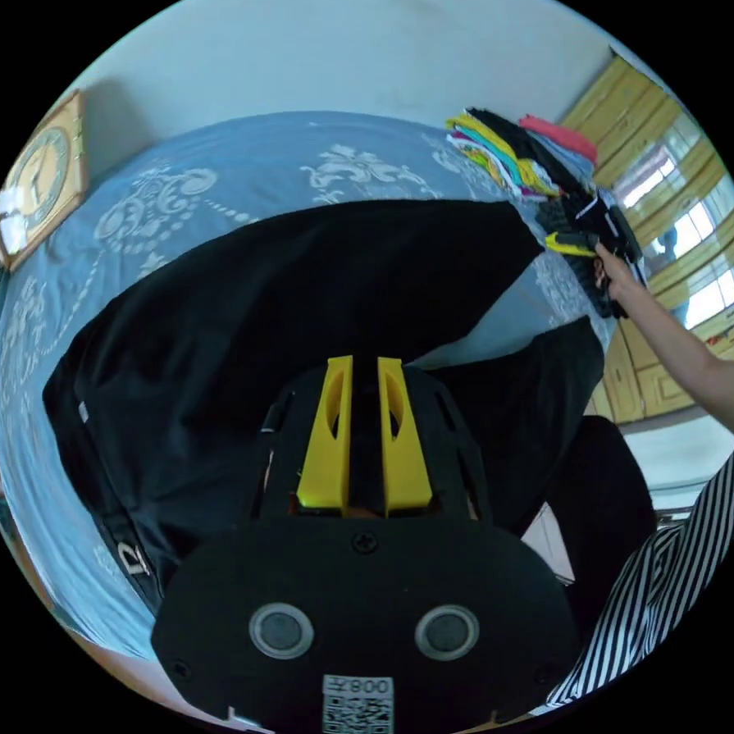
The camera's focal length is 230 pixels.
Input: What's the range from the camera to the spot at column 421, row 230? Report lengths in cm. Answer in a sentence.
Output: The depth of the spot at column 421, row 230 is 27.2 cm.
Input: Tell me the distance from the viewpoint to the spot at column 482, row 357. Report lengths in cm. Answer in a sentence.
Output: The depth of the spot at column 482, row 357 is 23.9 cm.
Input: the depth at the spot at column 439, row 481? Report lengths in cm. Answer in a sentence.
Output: The spot at column 439, row 481 sits 6.6 cm from the camera.
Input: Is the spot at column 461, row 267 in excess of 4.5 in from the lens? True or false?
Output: true
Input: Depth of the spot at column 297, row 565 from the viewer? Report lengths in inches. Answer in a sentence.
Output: Relative to the camera, the spot at column 297, row 565 sits at a depth of 1.6 in.
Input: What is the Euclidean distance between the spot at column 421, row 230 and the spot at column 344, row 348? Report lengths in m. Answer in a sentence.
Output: As the crow flies, the spot at column 421, row 230 to the spot at column 344, row 348 is 0.205 m.
